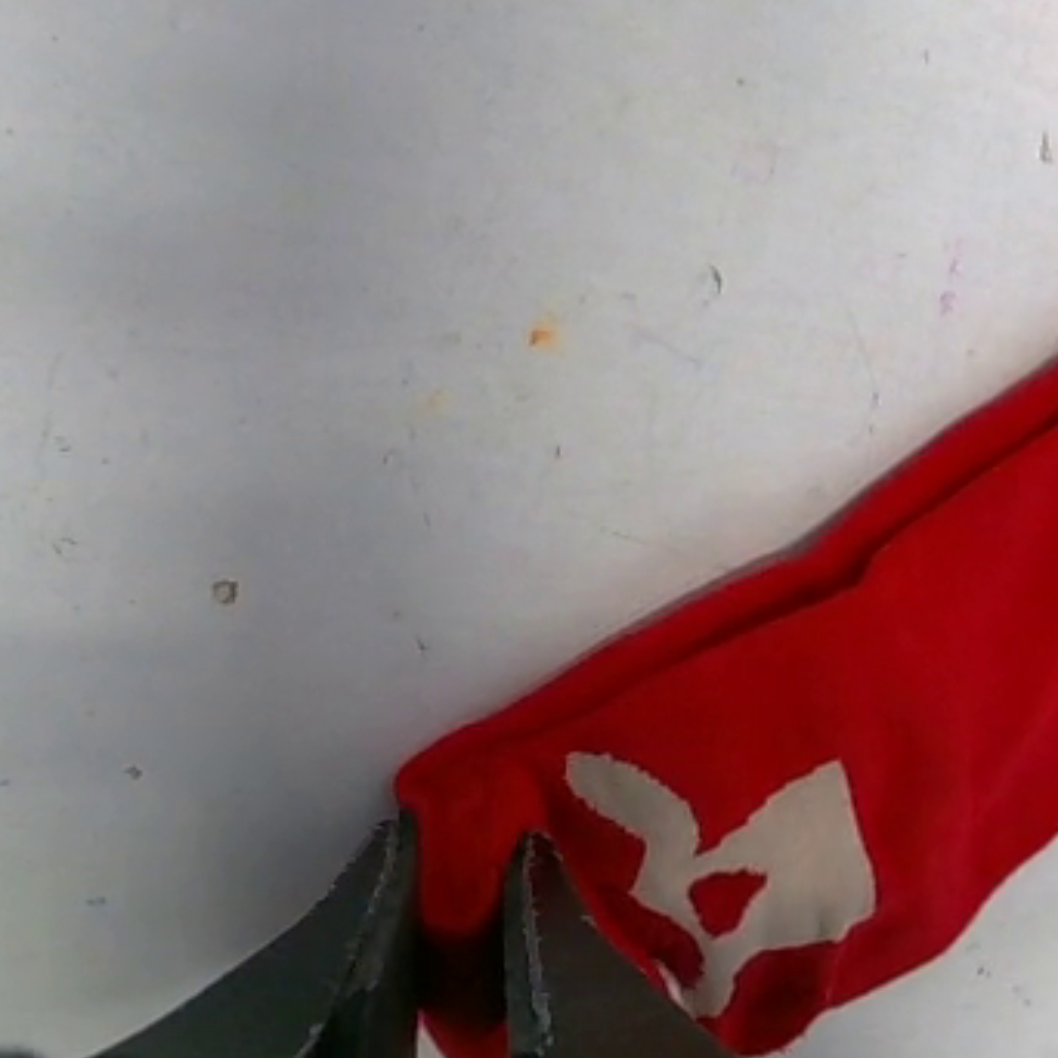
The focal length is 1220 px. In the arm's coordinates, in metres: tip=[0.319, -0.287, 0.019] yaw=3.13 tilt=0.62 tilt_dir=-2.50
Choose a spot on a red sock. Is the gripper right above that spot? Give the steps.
Red sock: at (793, 778)
Going straight down, the gripper lands at: (470, 853)
Gap right in the picture ≈ 0.050 m
Gap up in the picture ≈ -0.004 m
Picture right, in the arm's axes = (cos(yaw), sin(yaw)) = (cos(3.13), sin(3.13)) = (-1.000, 0.012)
Picture up, in the arm's axes = (-sin(yaw), cos(yaw)) = (-0.012, -1.000)
Move = gap right × picture right + gap up × picture up = 0.050 × (-1.000, 0.012) + (-0.004) × (-0.012, -1.000) = (-0.050, 0.005) m
New position = tip + move = (0.319, -0.287) + (-0.050, 0.005) = (0.269, -0.282) m
Distance to move = √((-0.050)² + 0.005²) = 0.050 m
Lined up (within 0.02 m)? 0.050 ≥ 0.02, so no
